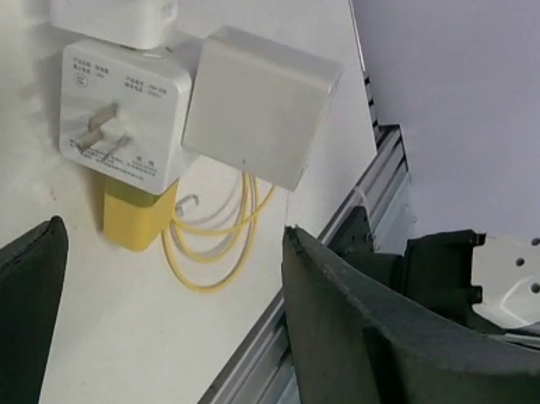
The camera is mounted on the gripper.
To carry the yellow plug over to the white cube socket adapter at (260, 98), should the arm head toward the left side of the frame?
no
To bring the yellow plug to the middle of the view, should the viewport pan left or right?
left
